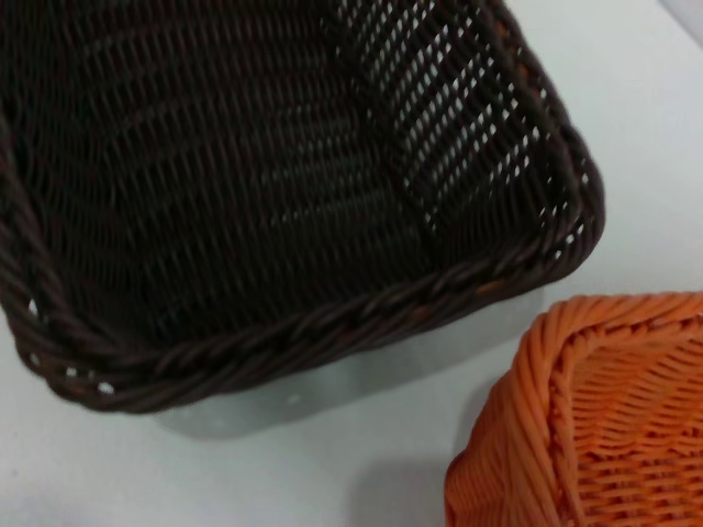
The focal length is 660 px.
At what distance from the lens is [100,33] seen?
0.313m

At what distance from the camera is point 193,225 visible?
28.9 cm

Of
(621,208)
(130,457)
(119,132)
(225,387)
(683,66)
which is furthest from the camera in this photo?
(683,66)

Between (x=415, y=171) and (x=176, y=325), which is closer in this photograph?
(x=176, y=325)

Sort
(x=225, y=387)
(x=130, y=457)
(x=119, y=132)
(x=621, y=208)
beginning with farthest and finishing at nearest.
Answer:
1. (x=621, y=208)
2. (x=119, y=132)
3. (x=130, y=457)
4. (x=225, y=387)

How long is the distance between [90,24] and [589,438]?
0.293 meters

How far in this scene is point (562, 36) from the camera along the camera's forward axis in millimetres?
428

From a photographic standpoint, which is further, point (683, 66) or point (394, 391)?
point (683, 66)

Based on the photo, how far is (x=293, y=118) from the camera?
329 millimetres

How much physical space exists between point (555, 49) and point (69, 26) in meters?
0.280

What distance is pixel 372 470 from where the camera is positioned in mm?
276

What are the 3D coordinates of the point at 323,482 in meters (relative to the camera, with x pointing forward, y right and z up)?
(0.269, -0.014, -0.088)

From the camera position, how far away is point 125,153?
29.5cm

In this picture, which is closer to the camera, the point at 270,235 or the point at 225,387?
the point at 225,387

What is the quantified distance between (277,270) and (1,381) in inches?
4.49

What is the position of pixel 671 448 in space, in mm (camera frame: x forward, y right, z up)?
(302, 140, -82)

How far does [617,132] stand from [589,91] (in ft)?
0.103

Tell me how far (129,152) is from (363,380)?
0.144 m

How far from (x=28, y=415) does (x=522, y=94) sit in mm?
228

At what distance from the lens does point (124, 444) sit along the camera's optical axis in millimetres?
255

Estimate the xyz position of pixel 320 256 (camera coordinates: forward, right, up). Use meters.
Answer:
(0.303, -0.018, 0.004)

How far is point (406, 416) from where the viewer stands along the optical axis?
0.290m

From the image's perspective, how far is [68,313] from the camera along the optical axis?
6.94 inches
